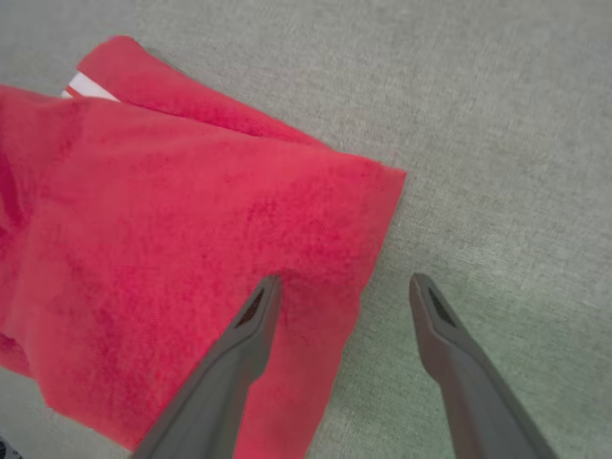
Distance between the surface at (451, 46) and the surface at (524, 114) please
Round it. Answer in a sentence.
The surface at (451, 46) and the surface at (524, 114) sit about 5 centimetres from each other.
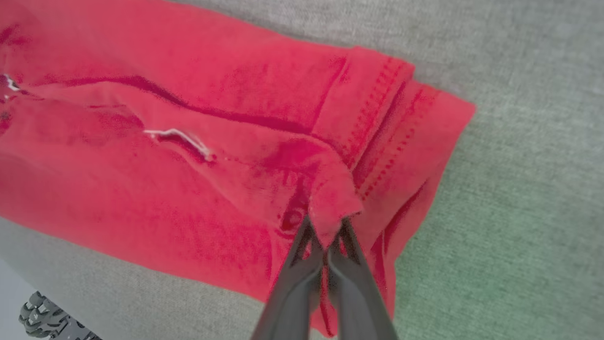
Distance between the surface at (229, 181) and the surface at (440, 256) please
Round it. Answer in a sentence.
The surface at (229, 181) and the surface at (440, 256) sit about 8 centimetres from each other.
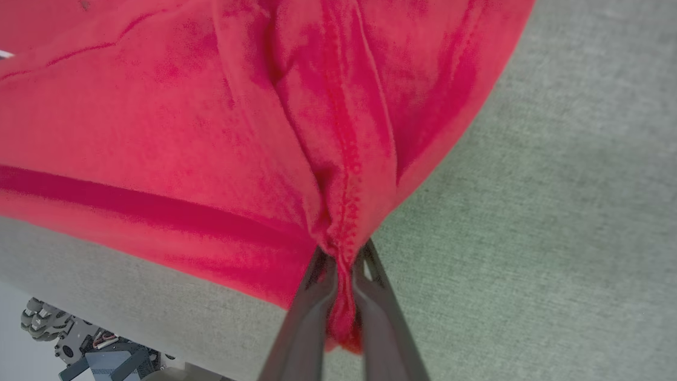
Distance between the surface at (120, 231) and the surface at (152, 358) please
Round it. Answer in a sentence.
The surface at (120, 231) and the surface at (152, 358) sit about 48 centimetres from each other.
